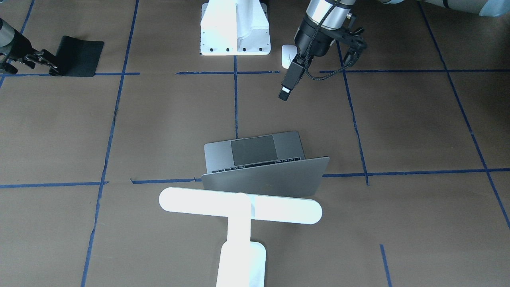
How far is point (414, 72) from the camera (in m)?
1.031
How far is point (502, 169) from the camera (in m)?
0.886
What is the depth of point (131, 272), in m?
0.721
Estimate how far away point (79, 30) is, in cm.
105.1
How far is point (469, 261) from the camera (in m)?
0.768
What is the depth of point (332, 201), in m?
0.816
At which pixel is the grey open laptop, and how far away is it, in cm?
(278, 166), 64.1 cm
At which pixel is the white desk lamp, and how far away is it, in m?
(242, 264), 0.417 m
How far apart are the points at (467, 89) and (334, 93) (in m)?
0.505
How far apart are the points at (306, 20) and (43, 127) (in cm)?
87.2
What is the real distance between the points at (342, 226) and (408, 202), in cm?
22.4
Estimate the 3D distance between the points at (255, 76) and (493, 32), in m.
1.014
